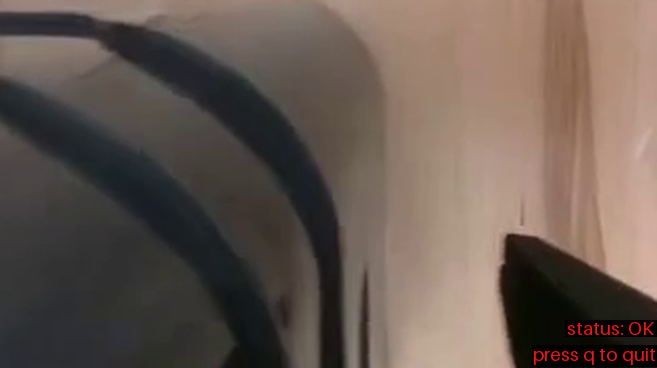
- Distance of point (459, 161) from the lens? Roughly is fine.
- roughly 6 inches
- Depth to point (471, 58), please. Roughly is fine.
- roughly 6 inches
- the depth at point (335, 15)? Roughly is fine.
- roughly 6 inches
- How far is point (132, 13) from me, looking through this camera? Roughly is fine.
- roughly 6 inches
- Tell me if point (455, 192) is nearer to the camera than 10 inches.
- yep
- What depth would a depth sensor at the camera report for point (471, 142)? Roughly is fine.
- roughly 6 inches
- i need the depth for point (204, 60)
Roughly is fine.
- roughly 6 inches
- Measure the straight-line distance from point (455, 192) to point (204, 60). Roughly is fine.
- roughly 3 inches
